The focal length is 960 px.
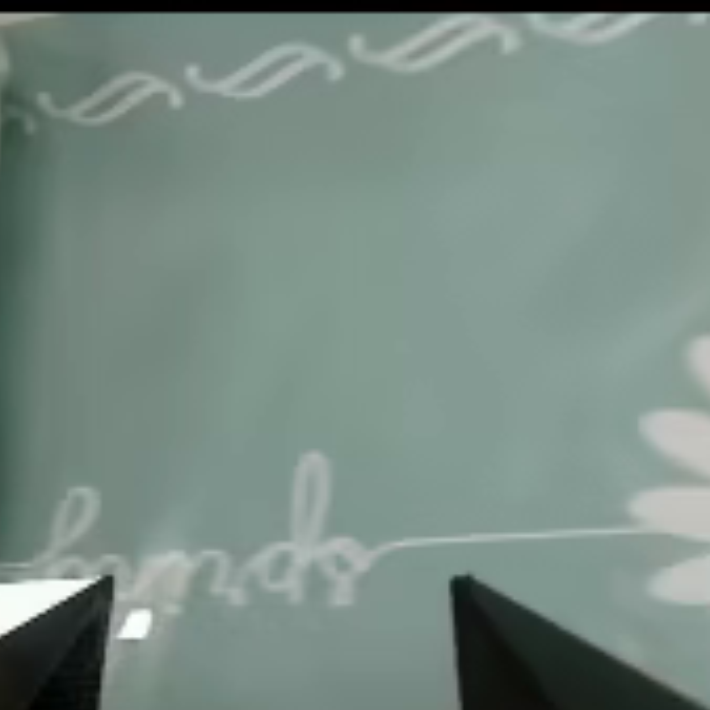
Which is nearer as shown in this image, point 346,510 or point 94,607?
point 94,607

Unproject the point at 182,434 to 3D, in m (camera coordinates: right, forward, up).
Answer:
(-0.045, 0.248, -0.021)

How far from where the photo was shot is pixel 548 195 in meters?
0.213

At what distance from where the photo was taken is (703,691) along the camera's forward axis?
0.796ft

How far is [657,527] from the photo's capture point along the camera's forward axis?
23.3 centimetres

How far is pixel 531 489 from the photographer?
23.6 cm

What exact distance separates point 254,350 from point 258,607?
0.077m

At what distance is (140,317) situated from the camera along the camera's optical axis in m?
0.237

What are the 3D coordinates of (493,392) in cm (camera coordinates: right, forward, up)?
(3.2, 22.9, -0.9)

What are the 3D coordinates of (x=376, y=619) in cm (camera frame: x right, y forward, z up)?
(0.6, 25.7, -7.1)

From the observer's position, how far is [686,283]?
8.45 inches

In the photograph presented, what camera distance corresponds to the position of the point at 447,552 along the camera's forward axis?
24.6 cm

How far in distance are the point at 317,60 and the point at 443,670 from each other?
0.158 meters

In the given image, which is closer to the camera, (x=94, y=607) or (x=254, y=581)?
(x=94, y=607)

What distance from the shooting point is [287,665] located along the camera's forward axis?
0.886ft

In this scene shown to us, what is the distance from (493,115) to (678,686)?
5.85 inches

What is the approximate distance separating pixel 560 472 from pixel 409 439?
0.037m

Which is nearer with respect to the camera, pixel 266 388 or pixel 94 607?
pixel 94 607

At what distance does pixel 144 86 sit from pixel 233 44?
0.022 meters

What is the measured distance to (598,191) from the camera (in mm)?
212

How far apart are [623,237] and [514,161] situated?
0.093ft
